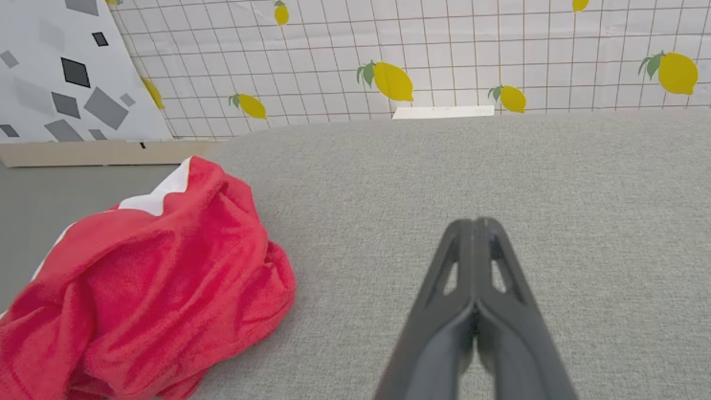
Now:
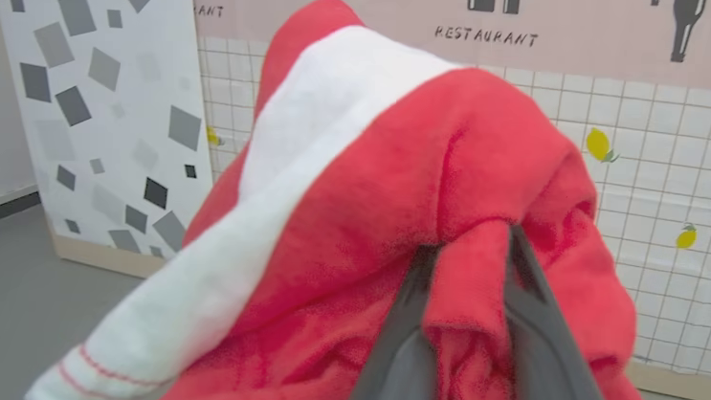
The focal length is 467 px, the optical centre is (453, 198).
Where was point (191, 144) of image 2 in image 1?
[92, 10]
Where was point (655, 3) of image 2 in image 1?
out of view
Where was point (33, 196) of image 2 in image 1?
out of view
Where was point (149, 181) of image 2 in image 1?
[64, 61]
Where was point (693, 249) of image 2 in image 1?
[588, 9]
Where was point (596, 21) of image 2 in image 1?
out of view
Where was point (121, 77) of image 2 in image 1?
out of view
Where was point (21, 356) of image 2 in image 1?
[1, 247]
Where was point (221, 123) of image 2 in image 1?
out of view
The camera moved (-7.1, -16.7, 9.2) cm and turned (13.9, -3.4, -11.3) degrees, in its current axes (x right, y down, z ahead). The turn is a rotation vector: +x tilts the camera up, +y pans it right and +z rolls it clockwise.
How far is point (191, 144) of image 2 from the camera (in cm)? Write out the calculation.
In image 1: (92, 10)
Lens distortion: too large to triangulate
Estimated depth: about 98.2 cm
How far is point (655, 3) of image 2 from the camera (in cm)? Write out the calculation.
In image 1: out of view, so can't triangulate
Estimated depth: about 70.1 cm
